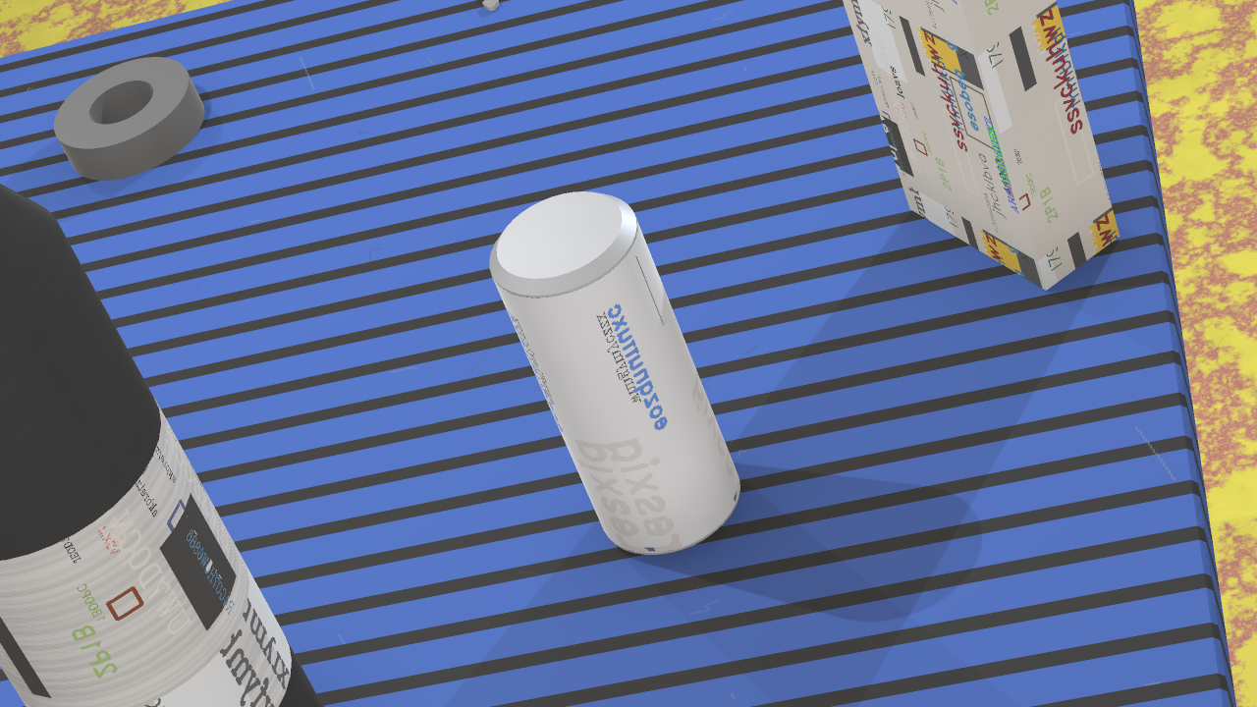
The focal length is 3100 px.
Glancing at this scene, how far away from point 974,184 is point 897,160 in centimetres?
5.5

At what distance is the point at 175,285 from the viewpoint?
1343 millimetres

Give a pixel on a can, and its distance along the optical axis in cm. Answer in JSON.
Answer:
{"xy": [616, 371], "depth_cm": 105.9}

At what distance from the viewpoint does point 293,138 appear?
1401 mm

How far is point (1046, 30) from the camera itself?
3.630 ft

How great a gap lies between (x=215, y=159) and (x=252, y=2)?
0.125m

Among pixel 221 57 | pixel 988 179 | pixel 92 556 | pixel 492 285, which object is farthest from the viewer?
pixel 221 57

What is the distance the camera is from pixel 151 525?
99.6 cm

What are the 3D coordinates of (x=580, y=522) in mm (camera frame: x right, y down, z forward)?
(-18, 63, 1146)

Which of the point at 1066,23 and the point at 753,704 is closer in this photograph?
the point at 753,704

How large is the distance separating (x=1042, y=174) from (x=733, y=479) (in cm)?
16.0

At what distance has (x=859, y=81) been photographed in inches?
51.16

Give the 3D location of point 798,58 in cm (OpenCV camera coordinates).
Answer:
(7.3, -12.6, 132.5)

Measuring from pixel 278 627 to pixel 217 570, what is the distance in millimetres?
55

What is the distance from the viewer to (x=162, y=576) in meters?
1.004

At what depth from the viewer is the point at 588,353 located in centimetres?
105.2

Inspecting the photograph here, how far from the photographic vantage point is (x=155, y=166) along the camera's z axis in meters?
1.418

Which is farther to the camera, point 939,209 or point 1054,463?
point 939,209
